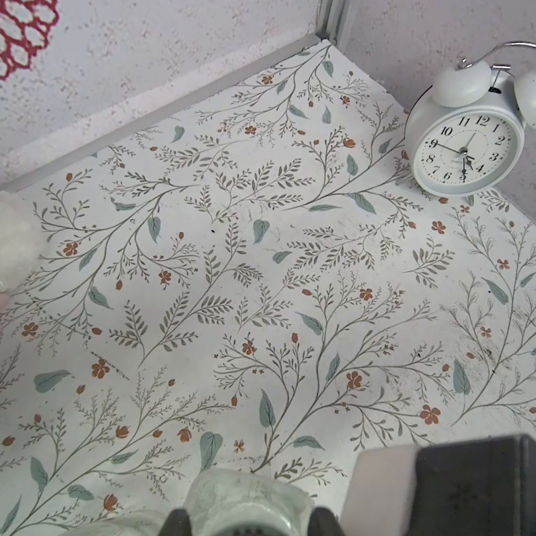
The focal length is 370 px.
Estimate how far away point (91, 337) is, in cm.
34.9
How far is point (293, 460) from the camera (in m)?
0.32
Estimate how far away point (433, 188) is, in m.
0.42
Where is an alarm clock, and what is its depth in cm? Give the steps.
Position in the image: (470, 116)
Edges: (434, 82), (523, 147)
Apparent size = √((523 − 434)² + (147 − 82)²) = 110 px
Real size ≈ 11.0 cm
Depth = focal length × real size ÷ apparent size = 370 × 11.0 ÷ 110 = 37.0 cm
